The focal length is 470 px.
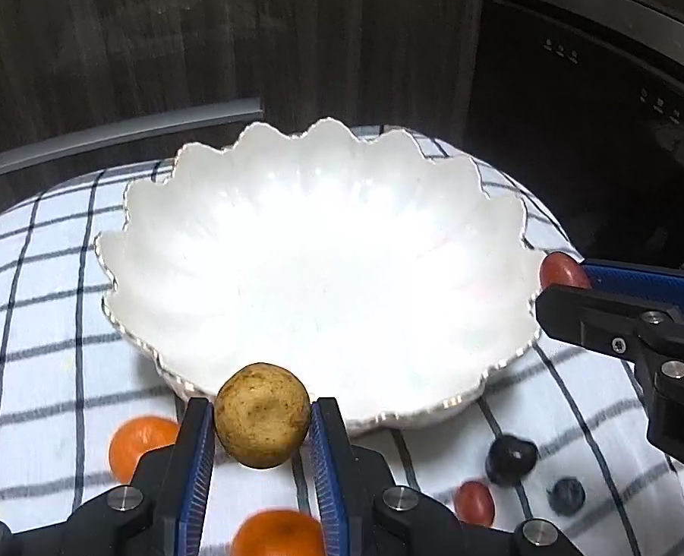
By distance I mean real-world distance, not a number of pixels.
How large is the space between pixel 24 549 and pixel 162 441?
0.157 m

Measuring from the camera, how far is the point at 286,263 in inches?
13.55

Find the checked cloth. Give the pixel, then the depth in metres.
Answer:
[1, 383], 0.241 metres

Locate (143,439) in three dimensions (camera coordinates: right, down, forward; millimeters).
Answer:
(-94, 79, 201)

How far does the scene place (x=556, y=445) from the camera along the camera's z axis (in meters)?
0.248

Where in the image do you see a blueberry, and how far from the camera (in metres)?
(566,492), 0.213 metres

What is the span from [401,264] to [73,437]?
10.12 inches

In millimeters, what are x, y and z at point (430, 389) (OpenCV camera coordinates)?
(52, 62, 258)

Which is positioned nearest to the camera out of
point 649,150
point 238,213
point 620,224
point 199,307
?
point 199,307

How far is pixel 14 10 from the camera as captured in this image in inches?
18.04

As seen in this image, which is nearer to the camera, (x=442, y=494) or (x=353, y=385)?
(x=442, y=494)

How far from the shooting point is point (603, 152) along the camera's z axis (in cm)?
58.8

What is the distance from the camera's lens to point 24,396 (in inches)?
9.40

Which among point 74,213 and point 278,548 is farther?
point 74,213

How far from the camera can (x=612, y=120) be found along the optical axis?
55.0 cm

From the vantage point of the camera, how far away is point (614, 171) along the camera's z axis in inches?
22.69

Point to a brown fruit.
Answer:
(263, 413)

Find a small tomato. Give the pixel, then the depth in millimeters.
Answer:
[474,502], 209 millimeters

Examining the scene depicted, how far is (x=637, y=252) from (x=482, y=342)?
1.520 feet

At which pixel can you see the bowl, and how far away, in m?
(418, 413), 0.194 m

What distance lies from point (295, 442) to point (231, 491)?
13.6 centimetres

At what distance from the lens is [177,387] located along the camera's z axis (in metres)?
0.191
